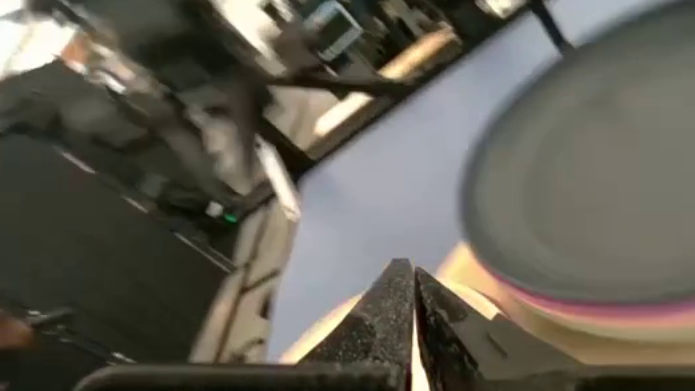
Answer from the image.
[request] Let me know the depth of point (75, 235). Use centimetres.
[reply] approximately 243.3 centimetres
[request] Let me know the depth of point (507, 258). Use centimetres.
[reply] approximately 21.7 centimetres
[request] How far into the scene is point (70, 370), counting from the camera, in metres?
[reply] approximately 2.141 metres
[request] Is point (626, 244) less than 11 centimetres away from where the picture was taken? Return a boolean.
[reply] false
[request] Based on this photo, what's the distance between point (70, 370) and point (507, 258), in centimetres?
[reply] approximately 254.2 centimetres
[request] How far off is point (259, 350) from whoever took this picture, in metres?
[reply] approximately 0.495 metres
